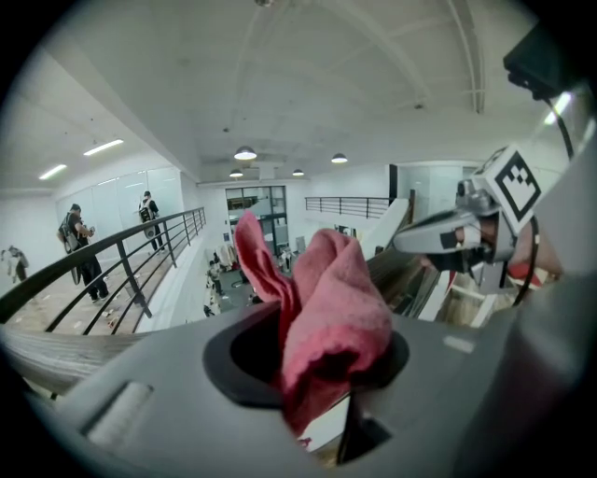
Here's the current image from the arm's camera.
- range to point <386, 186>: 439.9 centimeters
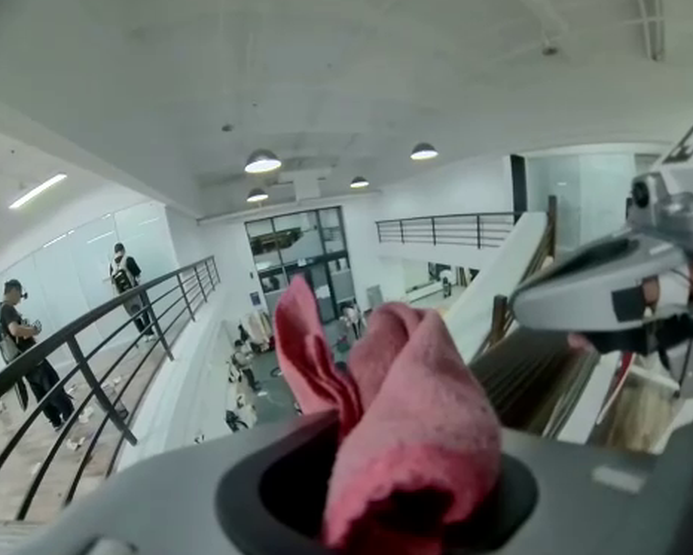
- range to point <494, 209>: 425.4 centimeters
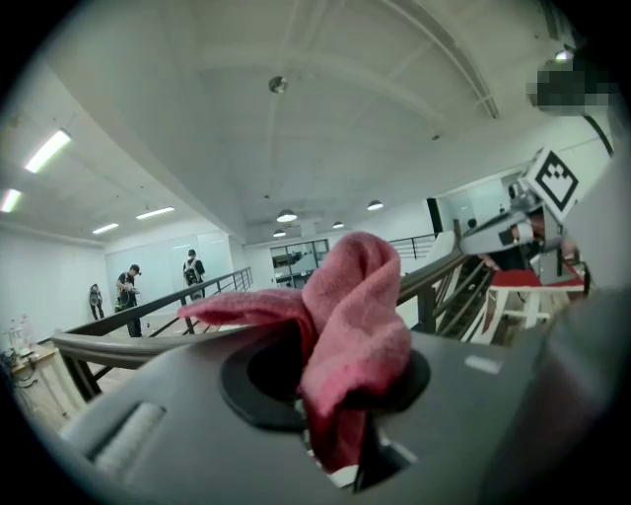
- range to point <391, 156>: 388.2 centimeters
